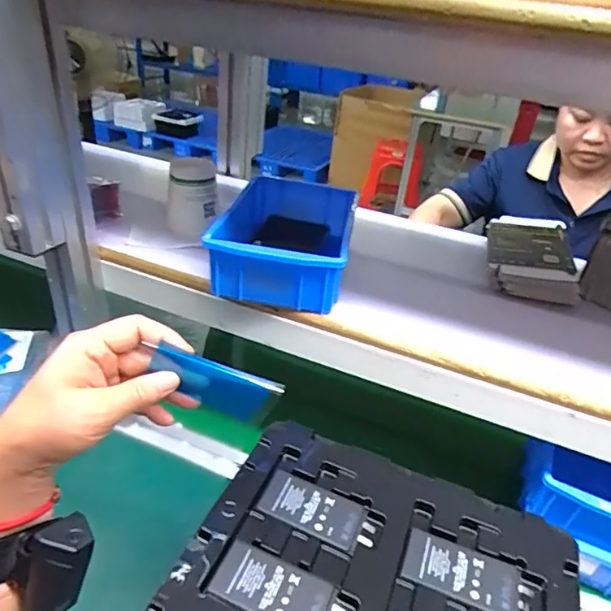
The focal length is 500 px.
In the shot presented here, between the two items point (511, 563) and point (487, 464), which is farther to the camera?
point (487, 464)

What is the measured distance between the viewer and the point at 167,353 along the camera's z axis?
335 mm

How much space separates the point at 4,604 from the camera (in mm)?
324

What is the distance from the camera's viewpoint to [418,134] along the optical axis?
268.8cm

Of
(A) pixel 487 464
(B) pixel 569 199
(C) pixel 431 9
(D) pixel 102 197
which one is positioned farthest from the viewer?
(B) pixel 569 199

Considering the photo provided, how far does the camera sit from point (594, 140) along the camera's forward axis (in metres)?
0.919

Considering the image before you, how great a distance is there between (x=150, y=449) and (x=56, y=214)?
28.5 centimetres

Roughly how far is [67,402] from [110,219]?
33.0cm

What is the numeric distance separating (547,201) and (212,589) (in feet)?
3.281

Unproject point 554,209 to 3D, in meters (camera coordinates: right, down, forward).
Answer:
(0.525, -0.203, 1.052)

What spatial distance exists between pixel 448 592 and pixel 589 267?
14.20 inches

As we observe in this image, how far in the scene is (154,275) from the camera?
52.4 centimetres

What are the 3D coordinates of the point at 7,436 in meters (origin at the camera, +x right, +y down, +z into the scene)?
(-0.175, 0.077, 0.294)

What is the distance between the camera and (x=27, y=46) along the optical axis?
38.8 cm

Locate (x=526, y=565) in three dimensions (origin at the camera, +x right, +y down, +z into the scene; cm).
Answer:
(16.8, 19.8, 38.1)

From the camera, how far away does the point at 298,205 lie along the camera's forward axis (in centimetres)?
59.3

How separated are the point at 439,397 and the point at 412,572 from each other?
0.492 feet

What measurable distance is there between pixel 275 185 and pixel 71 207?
8.69 inches

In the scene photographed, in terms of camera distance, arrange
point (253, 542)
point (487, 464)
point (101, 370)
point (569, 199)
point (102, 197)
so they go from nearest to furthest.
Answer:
1. point (101, 370)
2. point (253, 542)
3. point (102, 197)
4. point (487, 464)
5. point (569, 199)

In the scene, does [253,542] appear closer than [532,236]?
Yes

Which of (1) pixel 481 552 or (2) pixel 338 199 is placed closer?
(1) pixel 481 552

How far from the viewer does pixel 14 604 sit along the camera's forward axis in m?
0.328

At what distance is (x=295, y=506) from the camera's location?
0.409 meters
